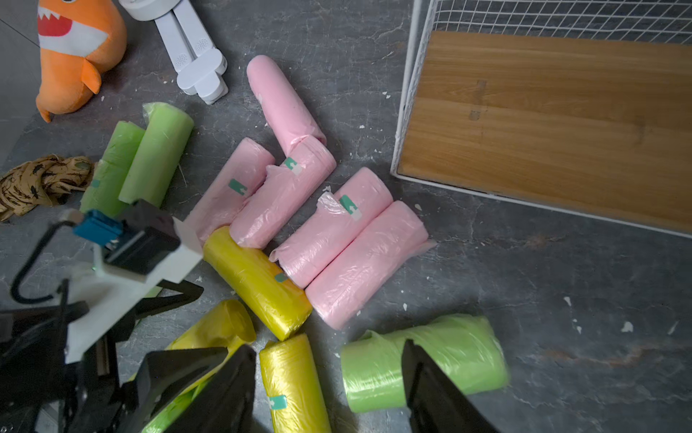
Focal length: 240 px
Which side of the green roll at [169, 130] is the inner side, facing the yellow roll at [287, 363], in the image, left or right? right
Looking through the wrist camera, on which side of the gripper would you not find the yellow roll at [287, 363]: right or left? right
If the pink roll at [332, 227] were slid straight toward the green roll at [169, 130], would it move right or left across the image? left
